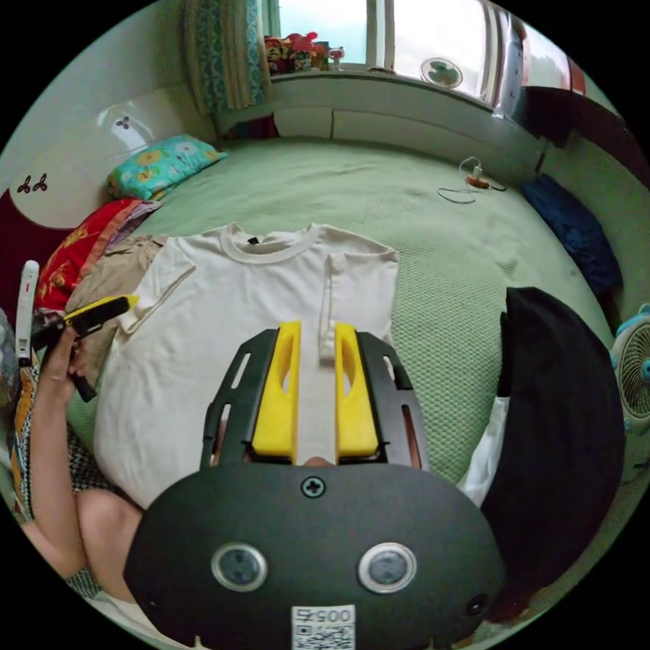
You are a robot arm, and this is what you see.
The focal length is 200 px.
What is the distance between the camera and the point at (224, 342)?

31.5 cm, roughly.

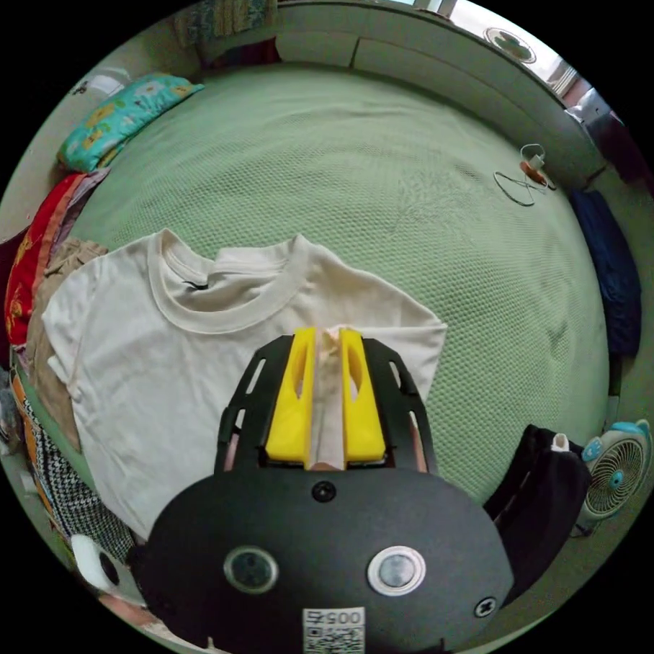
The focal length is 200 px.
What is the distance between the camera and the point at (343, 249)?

24.6 cm, roughly.

